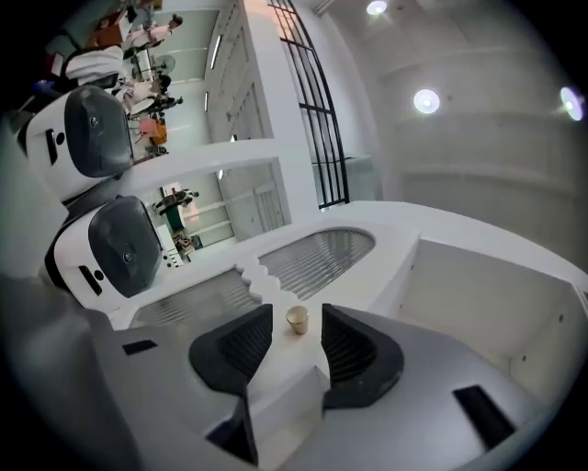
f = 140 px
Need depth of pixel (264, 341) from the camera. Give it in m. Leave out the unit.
0.09
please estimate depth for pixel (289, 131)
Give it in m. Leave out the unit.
1.37
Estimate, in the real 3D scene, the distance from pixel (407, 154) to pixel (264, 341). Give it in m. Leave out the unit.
4.22
